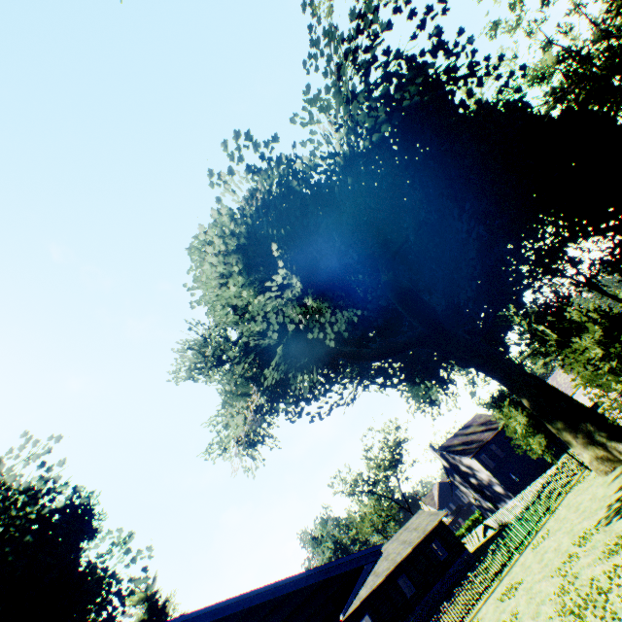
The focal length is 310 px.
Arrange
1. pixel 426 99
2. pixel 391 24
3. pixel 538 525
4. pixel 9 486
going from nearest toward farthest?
pixel 9 486 → pixel 391 24 → pixel 426 99 → pixel 538 525

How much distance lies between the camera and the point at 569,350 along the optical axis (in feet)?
38.7

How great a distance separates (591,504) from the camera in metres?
16.7

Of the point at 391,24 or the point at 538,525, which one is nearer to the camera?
the point at 391,24

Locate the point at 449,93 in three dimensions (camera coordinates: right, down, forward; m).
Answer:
(6.61, -10.37, 14.84)

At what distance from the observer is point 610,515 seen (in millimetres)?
13828

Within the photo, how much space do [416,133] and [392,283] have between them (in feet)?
29.4

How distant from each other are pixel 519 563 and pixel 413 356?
1609cm

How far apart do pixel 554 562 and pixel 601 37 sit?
36215 millimetres

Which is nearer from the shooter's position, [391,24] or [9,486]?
[9,486]

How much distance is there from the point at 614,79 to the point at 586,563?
4709cm

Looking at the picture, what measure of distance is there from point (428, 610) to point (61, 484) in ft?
114

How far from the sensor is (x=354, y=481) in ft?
177

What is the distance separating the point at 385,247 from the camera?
24297 millimetres

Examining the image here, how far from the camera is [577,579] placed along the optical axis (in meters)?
11.6

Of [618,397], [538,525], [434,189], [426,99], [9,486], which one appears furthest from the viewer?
[618,397]

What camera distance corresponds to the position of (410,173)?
17266mm

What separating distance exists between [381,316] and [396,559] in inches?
1005

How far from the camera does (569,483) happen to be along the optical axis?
979 inches

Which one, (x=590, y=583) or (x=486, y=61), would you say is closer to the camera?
(x=590, y=583)

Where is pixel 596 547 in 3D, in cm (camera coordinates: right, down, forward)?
(1139, 945, 1241)

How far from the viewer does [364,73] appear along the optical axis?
14.4 metres

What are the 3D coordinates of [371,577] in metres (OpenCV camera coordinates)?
(6.29, 27.64, 32.22)
